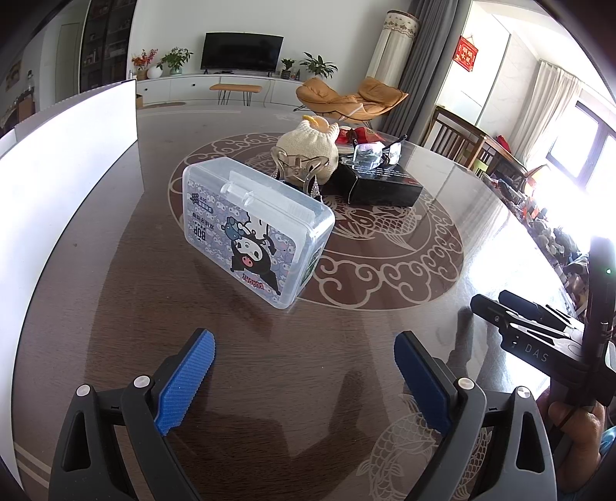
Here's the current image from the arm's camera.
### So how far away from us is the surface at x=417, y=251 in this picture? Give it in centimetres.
Estimated at 21.3 centimetres.

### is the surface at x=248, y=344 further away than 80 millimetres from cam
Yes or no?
Yes

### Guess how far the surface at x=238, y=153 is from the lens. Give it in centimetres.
26.3 centimetres.

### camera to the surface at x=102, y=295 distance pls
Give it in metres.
0.111 metres.

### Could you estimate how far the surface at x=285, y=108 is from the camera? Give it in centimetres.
Close to 223.3 centimetres.

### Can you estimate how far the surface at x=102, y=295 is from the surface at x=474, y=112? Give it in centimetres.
Straight line: 322.9 centimetres.

